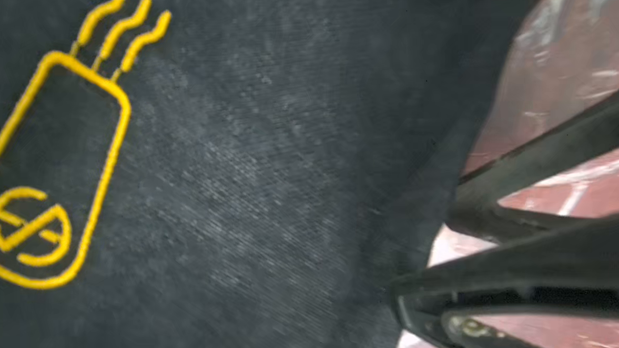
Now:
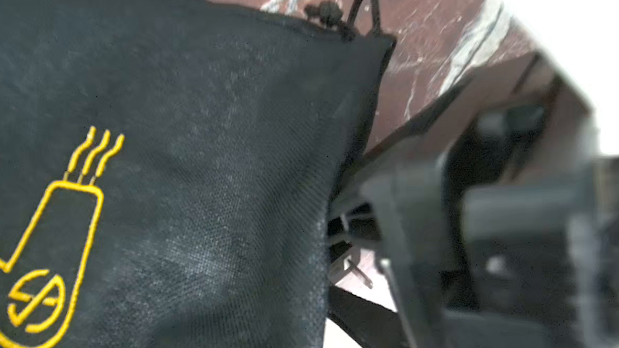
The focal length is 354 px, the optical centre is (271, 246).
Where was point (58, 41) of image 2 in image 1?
out of view
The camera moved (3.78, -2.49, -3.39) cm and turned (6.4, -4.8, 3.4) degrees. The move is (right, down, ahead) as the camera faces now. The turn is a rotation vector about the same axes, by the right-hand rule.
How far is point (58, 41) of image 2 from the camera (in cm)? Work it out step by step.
In image 1: out of view, so can't triangulate
Depth by eye ≈ 15.4 cm
